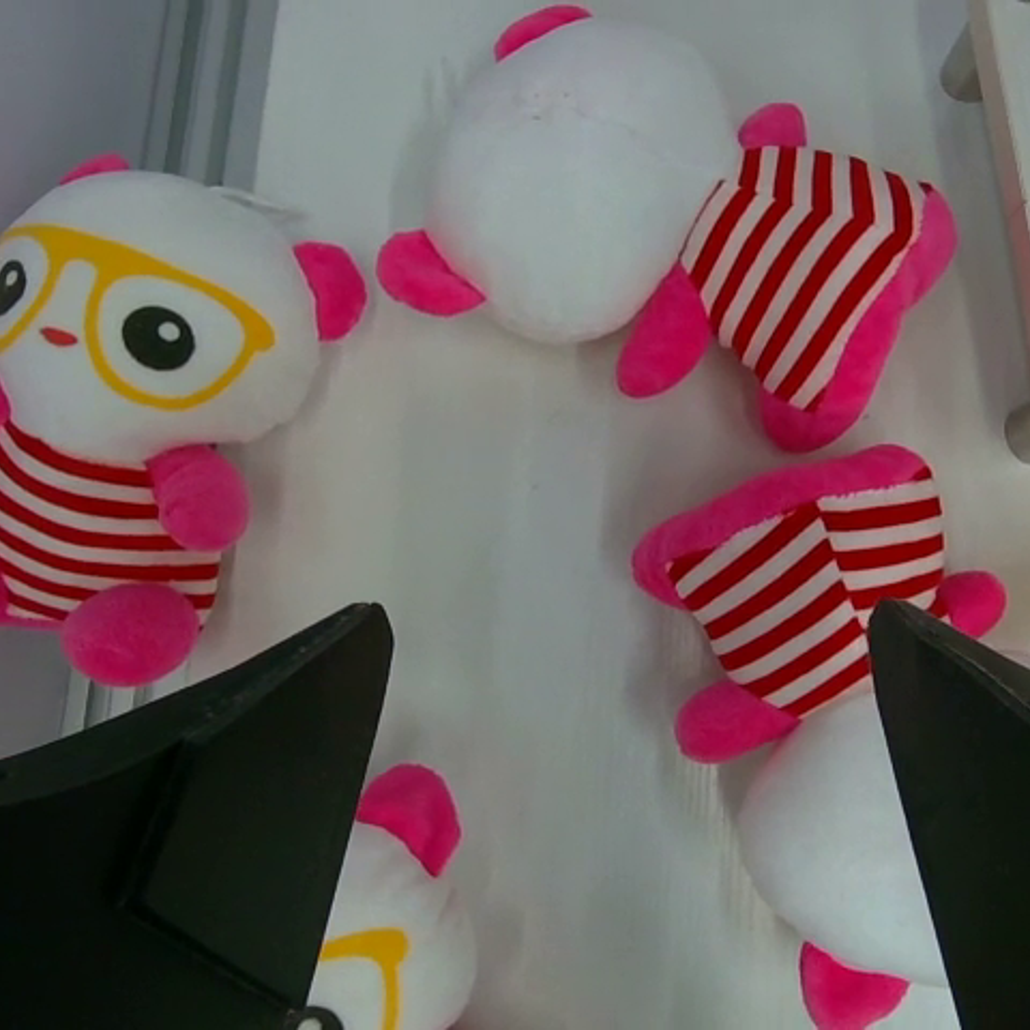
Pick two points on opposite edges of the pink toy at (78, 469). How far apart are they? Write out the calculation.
True span ≈ 17.6 cm
Edges: (1, 622), (217, 195)
Span in pixels = sqrt((217 - 1)^2 + (622 - 195)^2) = 479 px
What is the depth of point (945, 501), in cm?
34.0
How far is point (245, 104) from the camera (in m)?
0.375
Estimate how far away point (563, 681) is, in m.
0.335
